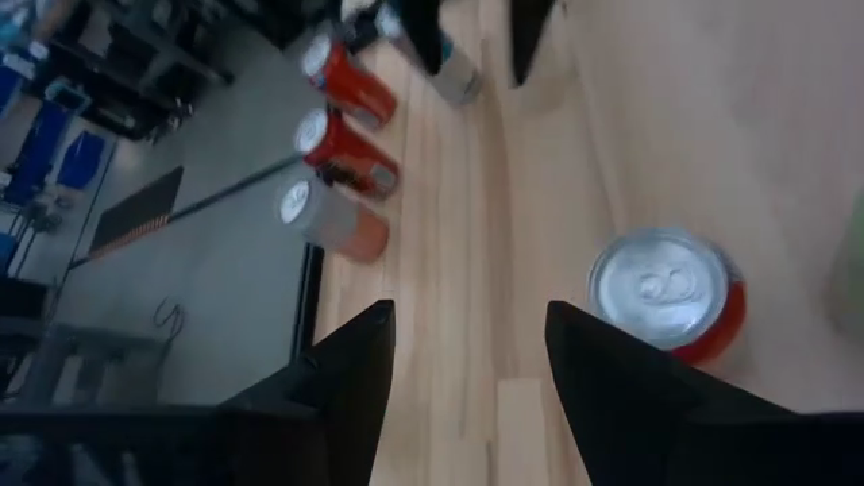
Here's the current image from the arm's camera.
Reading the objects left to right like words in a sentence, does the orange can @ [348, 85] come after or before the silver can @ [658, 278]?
before
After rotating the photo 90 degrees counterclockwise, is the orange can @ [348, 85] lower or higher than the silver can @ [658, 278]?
lower
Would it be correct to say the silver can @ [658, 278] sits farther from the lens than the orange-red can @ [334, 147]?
no
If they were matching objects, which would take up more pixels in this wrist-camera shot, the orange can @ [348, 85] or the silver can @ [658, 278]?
the silver can
